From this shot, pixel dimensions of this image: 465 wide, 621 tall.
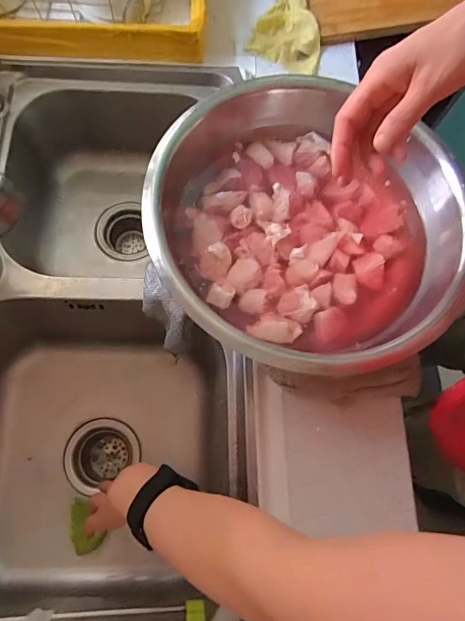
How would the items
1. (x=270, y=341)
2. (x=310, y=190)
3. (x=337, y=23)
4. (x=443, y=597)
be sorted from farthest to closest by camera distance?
(x=337, y=23)
(x=310, y=190)
(x=270, y=341)
(x=443, y=597)

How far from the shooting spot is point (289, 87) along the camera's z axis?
0.507 meters

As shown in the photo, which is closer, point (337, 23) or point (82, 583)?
point (82, 583)

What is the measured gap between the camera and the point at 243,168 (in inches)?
20.46

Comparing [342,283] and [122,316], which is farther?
[122,316]

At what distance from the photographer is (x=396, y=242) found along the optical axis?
512 millimetres

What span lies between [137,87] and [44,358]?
1.368 feet

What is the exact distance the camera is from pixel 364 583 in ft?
0.687

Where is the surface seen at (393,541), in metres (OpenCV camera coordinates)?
(0.082, 0.117, 0.220)

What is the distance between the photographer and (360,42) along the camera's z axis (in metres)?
0.672

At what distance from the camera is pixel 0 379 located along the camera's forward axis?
2.244ft

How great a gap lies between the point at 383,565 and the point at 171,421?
446 mm

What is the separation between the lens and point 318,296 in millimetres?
483

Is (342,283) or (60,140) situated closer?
(342,283)

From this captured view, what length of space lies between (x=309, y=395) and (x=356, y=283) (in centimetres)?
14.0

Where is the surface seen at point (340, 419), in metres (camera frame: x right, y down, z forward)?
(0.119, 0.121, 0.480)

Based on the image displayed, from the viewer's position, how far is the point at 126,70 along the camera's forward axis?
61.0 centimetres

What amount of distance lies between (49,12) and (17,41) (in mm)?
72

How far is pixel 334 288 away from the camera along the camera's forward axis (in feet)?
1.607

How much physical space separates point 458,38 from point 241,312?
0.295 m

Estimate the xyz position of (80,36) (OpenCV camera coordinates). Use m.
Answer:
(-0.208, -0.375, 0.579)

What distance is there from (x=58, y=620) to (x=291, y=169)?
530 mm

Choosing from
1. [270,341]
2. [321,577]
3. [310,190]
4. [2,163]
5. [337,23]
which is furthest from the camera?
[337,23]
